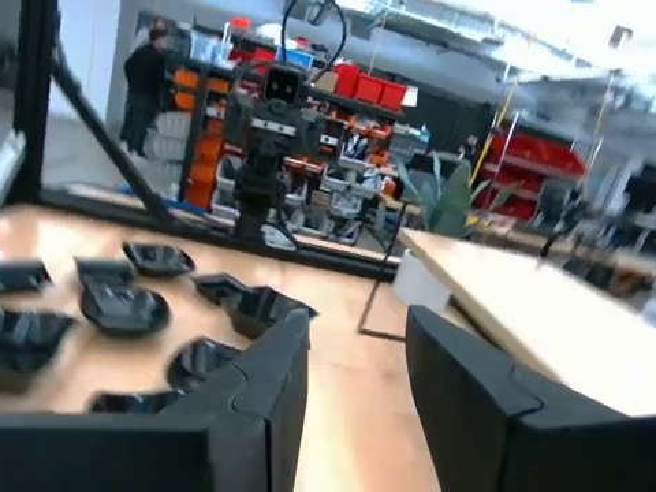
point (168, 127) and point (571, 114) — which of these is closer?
point (168, 127)

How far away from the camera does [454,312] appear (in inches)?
28.77

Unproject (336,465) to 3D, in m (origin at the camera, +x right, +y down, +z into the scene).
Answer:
(0.007, 0.172, 0.345)

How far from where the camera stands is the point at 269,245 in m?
0.766

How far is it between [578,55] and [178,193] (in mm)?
4294

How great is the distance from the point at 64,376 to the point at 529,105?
17.319 ft

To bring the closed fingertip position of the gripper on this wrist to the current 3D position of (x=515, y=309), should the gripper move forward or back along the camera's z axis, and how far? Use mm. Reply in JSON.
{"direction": "forward", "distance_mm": 239}

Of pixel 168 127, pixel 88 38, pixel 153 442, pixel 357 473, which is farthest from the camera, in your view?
pixel 88 38

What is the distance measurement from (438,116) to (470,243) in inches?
180.69

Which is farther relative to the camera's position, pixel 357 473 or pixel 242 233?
pixel 242 233

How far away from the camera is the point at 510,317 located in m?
0.327

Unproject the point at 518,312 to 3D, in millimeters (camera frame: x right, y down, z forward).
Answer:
(147, 51, 347)

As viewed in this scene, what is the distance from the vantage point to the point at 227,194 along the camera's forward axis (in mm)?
2524

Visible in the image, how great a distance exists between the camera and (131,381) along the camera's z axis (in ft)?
1.204

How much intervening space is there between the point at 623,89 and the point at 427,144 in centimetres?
204.0

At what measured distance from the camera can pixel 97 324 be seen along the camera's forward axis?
0.402m

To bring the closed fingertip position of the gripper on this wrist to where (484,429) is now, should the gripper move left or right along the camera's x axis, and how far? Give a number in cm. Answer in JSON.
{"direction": "right", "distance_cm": 1.7}

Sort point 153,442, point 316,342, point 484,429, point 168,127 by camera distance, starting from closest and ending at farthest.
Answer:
point 153,442
point 484,429
point 316,342
point 168,127

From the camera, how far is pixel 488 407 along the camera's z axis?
66mm

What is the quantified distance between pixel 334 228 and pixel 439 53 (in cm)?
318.9

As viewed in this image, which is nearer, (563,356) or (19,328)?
(563,356)

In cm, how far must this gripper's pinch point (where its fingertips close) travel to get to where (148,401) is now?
26.7

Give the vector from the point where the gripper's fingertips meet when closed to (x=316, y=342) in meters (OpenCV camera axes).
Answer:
(-0.021, 0.095, 0.415)

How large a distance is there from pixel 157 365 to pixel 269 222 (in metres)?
0.436

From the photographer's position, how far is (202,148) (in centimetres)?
269.9

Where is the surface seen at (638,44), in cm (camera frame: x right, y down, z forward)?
(310.4, -201.8, 452.2)

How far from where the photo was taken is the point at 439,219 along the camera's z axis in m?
0.694
